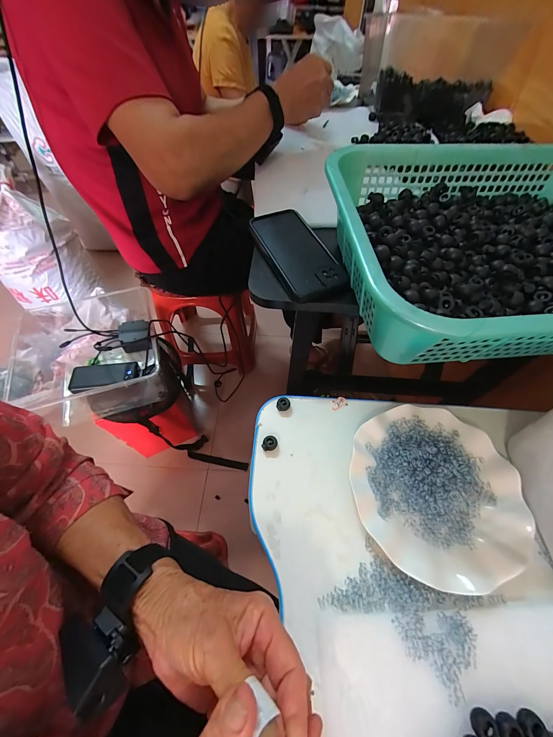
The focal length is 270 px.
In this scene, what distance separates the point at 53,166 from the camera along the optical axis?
1.13 meters

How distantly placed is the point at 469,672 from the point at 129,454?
3.148 ft

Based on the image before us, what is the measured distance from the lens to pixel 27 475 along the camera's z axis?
0.25m

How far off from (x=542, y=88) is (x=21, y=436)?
1040mm

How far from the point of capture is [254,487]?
322 millimetres

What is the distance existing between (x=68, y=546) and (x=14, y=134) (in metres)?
1.53

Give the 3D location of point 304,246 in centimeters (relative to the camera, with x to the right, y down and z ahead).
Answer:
(3.9, -16.9, 37.9)

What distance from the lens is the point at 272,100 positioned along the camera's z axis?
0.43m

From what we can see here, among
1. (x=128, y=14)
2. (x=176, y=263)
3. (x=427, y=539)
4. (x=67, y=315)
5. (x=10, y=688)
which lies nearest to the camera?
(x=10, y=688)

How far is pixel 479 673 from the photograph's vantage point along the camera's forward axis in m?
0.23

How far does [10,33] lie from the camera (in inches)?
14.66

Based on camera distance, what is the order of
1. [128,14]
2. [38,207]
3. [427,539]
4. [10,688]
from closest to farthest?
[10,688], [427,539], [128,14], [38,207]

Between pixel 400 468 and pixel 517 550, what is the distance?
12.4 centimetres

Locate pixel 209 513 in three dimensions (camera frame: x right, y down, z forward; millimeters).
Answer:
(-211, 457, 867)

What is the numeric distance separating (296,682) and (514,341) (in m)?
0.32

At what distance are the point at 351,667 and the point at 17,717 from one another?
257 millimetres

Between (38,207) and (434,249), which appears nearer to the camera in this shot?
(434,249)

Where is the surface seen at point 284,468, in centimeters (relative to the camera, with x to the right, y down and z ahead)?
(1.0, 12.1, 32.9)

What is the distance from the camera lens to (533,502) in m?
0.29

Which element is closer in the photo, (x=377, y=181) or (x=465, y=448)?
(x=465, y=448)

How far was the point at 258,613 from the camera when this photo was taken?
0.675 feet

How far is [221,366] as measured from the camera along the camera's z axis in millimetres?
1073

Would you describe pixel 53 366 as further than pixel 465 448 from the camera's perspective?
Yes
